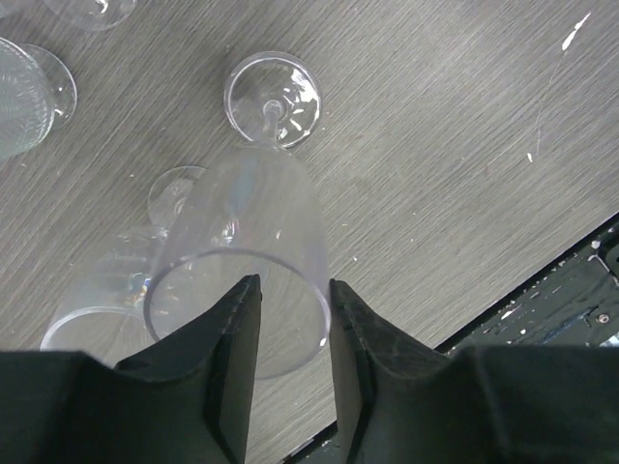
closer one (point (381, 348), point (317, 443)):
point (381, 348)
closer one (point (610, 110), point (593, 280)):
point (610, 110)
closer one (point (387, 274), point (185, 159)):
point (185, 159)
point (593, 280) ↔ point (610, 110) distance:
15.2 centimetres
point (357, 266) distance to camera:
35.9 centimetres
